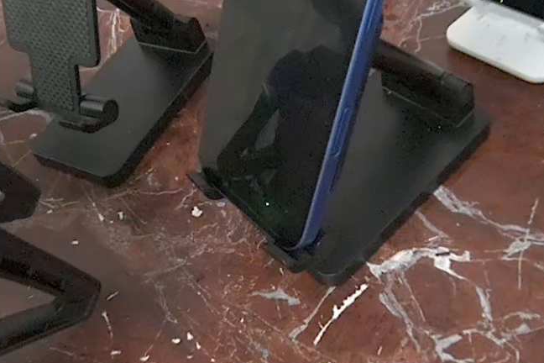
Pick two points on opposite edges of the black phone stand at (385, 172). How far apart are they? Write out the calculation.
Real size ≈ 11.0 cm
Edge pixels: (324, 283), (443, 70)
Apparent size = sqrt((443 - 324)^2 + (283 - 70)^2) = 244 px
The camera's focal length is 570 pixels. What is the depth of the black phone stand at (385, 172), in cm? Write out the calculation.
Distance = focal length * real size / apparent size = 570 * 11.0 / 244 = 25.7 cm
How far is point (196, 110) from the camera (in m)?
0.339
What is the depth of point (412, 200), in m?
0.257
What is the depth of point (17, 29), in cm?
30.2
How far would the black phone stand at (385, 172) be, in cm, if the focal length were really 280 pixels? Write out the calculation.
Distance = focal length * real size / apparent size = 280 * 11.0 / 244 = 12.6 cm
